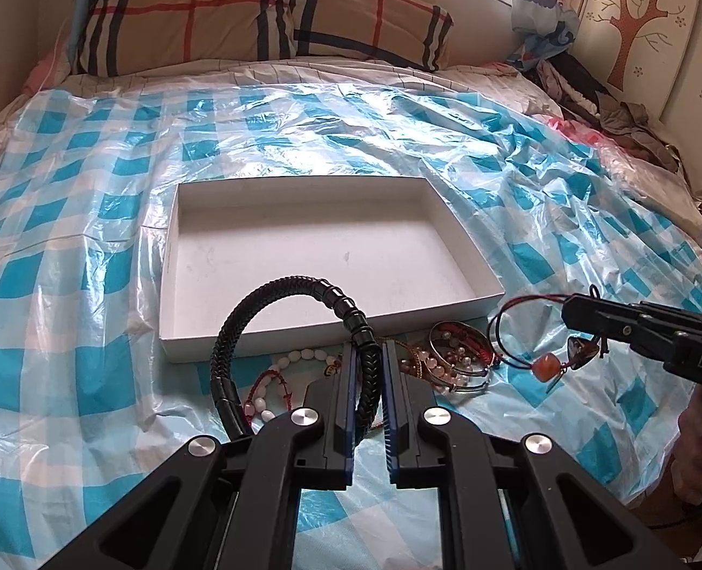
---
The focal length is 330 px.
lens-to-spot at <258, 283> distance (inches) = 11
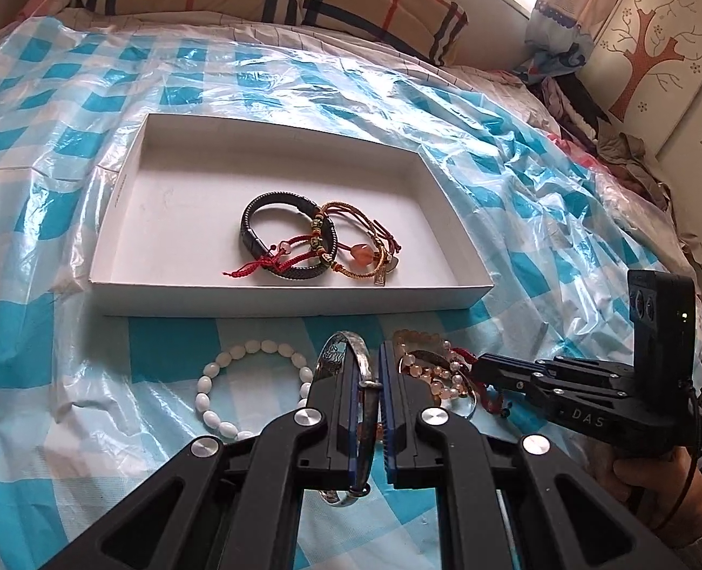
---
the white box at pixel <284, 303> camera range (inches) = 8
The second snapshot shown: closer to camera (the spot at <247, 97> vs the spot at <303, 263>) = spot at <303, 263>
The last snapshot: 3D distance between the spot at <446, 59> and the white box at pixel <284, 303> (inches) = 47
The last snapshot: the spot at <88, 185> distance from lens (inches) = 8
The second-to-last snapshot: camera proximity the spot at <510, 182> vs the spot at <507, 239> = spot at <507, 239>
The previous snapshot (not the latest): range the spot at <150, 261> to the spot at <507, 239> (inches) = 15
